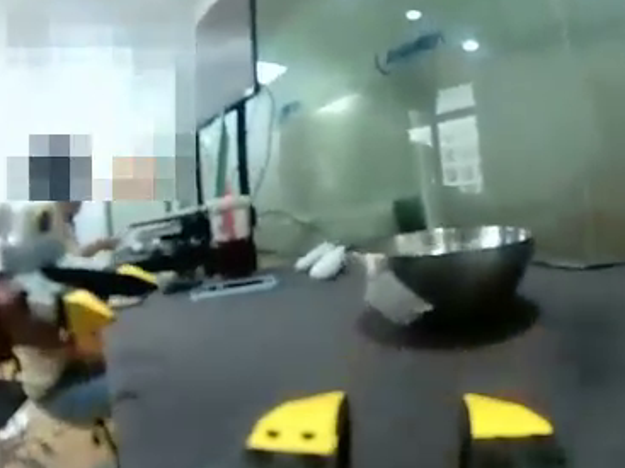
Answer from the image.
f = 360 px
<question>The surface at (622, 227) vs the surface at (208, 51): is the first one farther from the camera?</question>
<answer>no</answer>
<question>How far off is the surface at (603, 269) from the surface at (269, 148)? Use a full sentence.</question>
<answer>The surface at (269, 148) and the surface at (603, 269) sit about 1315 millimeters from each other.</answer>
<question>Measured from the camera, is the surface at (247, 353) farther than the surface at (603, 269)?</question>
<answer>no</answer>
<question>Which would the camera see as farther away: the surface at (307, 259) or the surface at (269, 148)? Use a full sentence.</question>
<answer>Between the surface at (269, 148) and the surface at (307, 259), the one that lies farther from the camera is the surface at (269, 148).</answer>
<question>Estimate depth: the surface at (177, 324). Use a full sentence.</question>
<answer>The distance from the camera to the surface at (177, 324) is 484 millimeters.</answer>
